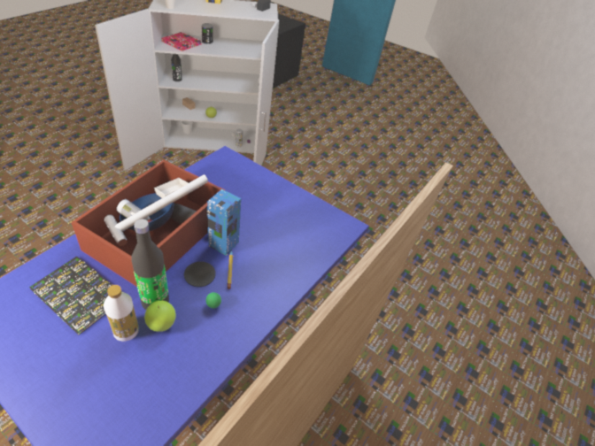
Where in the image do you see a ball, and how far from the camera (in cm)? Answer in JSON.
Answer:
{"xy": [213, 300], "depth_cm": 109.7}

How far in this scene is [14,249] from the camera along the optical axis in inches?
85.20

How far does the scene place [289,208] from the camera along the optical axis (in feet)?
4.78

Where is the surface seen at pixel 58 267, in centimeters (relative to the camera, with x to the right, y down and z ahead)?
(-68.5, 12.8, 113.1)

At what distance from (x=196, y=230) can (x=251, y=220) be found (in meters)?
0.21

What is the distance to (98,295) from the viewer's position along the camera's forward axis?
1.09m

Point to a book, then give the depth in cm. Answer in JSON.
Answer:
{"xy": [74, 294], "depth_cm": 107.9}

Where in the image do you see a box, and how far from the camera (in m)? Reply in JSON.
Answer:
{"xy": [223, 221], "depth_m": 1.168}

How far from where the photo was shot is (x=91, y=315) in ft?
3.42

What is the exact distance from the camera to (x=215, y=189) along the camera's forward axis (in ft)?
4.29

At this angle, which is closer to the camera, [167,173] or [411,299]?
[167,173]

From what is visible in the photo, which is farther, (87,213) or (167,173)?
(167,173)

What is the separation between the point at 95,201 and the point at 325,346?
2.11 m

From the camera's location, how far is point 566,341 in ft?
7.44

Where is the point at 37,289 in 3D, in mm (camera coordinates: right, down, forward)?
(-709, 183, 1071)

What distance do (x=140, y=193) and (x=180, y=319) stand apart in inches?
18.67

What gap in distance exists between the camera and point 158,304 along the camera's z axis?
1.02 meters

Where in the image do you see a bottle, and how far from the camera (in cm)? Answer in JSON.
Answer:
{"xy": [120, 314], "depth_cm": 93.7}

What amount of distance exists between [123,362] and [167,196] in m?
0.48

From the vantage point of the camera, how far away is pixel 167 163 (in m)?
1.36
